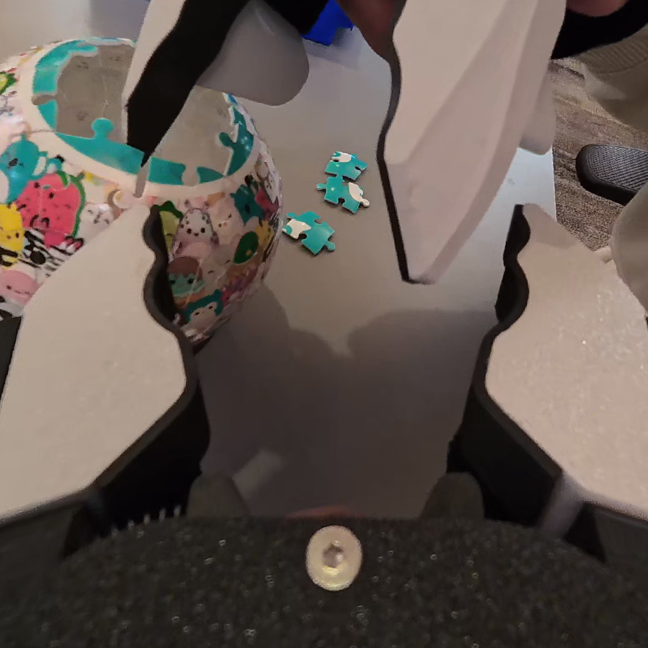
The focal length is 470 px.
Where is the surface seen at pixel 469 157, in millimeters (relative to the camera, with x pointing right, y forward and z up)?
(23, 70, 27)

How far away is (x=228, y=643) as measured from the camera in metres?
0.050

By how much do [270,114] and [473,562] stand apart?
37.5cm

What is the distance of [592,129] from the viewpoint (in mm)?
1949

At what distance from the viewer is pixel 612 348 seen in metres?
0.079

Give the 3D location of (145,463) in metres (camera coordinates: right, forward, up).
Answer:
(-0.024, 0.070, -0.018)

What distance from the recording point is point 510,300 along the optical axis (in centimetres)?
9.9

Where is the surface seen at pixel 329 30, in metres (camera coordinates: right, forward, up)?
(0.006, 0.436, 0.311)

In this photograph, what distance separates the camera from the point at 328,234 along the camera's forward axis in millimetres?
300

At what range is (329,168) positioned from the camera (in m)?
0.339

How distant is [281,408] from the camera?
0.239 meters

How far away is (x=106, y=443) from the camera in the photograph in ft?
0.228

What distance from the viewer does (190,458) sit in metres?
0.080
